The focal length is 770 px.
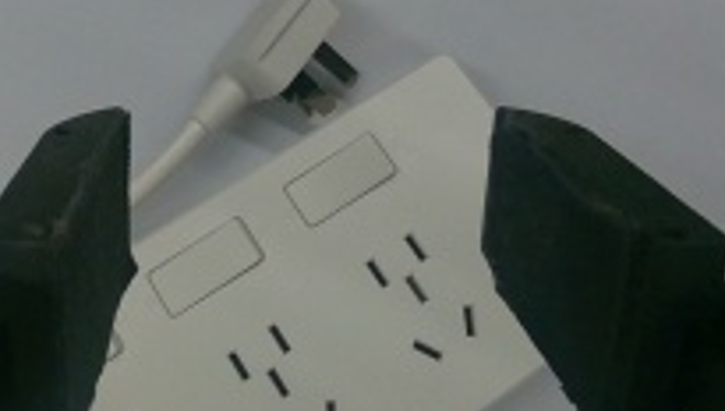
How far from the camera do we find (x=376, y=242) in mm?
212

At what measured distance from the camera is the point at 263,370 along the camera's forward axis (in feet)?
0.664

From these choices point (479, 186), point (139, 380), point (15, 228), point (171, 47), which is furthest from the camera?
point (171, 47)

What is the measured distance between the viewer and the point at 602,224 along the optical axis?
8.2 cm

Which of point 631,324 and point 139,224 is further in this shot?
point 139,224

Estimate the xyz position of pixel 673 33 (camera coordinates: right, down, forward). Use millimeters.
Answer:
(99, -56, 261)

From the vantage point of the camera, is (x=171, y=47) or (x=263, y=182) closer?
(x=263, y=182)

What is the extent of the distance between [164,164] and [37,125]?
0.169ft

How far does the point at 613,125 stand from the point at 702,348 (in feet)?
0.607

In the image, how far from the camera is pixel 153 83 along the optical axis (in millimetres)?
238

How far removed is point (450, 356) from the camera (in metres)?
0.210

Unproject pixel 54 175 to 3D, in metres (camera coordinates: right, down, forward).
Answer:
(-0.033, -0.003, 0.078)

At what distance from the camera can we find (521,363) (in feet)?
0.696

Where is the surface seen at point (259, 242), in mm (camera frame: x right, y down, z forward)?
(-28, 10, 208)

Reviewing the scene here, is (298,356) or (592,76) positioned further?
(592,76)

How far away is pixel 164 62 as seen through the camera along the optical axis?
0.240m

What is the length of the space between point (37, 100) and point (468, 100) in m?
0.134

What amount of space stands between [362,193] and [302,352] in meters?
0.045

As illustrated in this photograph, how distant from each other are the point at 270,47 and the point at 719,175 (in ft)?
0.475

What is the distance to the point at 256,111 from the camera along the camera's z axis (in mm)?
239

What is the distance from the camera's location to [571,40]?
0.844 feet

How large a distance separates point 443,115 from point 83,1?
0.123 m

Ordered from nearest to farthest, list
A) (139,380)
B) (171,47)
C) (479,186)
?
(139,380)
(479,186)
(171,47)
